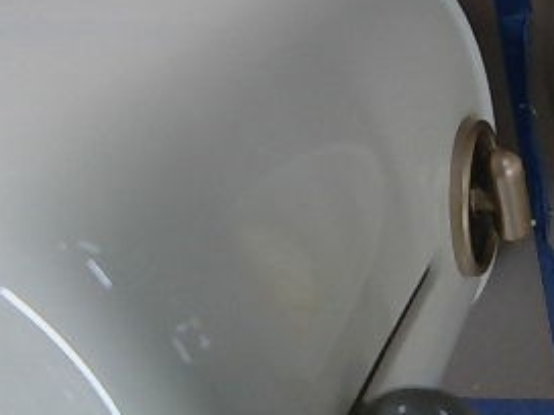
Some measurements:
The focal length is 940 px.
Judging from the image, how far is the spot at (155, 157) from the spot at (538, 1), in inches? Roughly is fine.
5 in.

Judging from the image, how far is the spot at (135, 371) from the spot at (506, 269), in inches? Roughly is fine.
7 in.

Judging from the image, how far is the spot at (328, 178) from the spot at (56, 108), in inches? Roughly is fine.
2 in.

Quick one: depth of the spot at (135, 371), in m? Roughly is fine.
0.14 m.

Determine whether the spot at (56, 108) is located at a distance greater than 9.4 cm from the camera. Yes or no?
Yes.

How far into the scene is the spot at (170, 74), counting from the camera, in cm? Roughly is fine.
16 cm.

